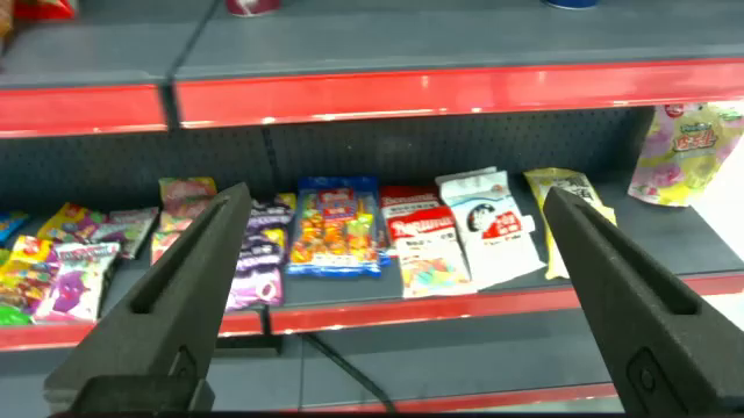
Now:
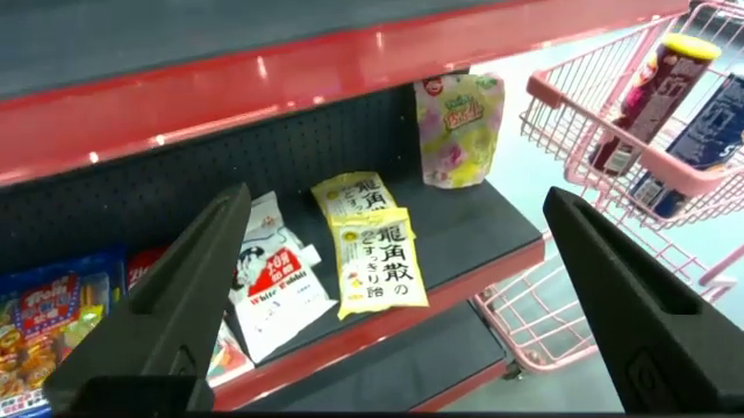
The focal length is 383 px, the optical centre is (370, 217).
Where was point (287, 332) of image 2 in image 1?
[505, 275]
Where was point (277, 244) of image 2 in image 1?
[506, 206]
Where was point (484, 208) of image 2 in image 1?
[686, 229]
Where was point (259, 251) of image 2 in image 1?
[491, 208]
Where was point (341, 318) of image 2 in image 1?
[548, 278]
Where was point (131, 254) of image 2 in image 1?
[382, 185]
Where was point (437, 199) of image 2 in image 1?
[639, 209]
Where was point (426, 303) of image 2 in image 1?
hidden
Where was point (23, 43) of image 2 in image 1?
[506, 32]
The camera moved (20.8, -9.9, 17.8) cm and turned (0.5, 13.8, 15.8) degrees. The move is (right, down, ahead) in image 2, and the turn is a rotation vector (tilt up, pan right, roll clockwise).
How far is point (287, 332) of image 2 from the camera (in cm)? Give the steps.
Same point in image 1: (505, 275)
Lens distortion: small
With the camera's turn undone = (505, 275) rotated by (-0.5, -13.8, -15.8) degrees = (419, 250)
Parallax in x = 419 - 287 = 132 px
Pixels from centre = 419 - 370 = 49 px
Depth = (focal length * move right - pixels from centre * move ahead) / parallax = (383 * 20.8 - 49 * 17.8) / 132 = (7966.4 - 872.2) / 132 = 7094.2 / 132 = 53.7 cm
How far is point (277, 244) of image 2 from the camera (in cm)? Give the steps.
Same point in image 1: (506, 206)
Lens distortion: small
With the camera's turn undone = (506, 206) rotated by (-0.5, -13.8, -15.8) degrees = (402, 187)
Parallax in x = 402 - 277 = 125 px
Pixels from centre = 402 - 370 = 32 px
Depth = (focal length * move right - pixels from centre * move ahead) / parallax = (383 * 20.8 - 32 * 17.8) / 125 = (7966.4 - 569.6) / 125 = 7396.8 / 125 = 59.2 cm
